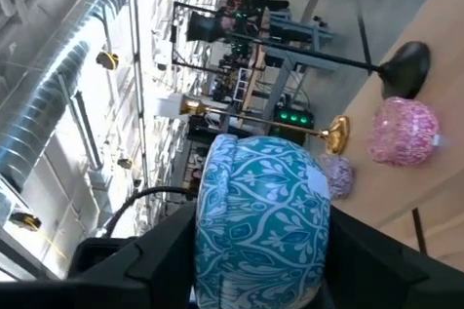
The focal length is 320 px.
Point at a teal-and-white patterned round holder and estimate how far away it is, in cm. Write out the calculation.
Pixel: (263, 199)
Edges: (196, 224), (328, 232)
Size in pixels = √((328 - 196)² + (232 - 224)²) = 132 px
Real size ≈ 3.8 cm
Distance from the camera = focal length · real size / size in pixels = 320 · 3.8 / 132 = 9.2 cm
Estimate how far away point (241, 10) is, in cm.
399.5
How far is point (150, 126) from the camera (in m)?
5.015
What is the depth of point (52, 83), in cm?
294.0
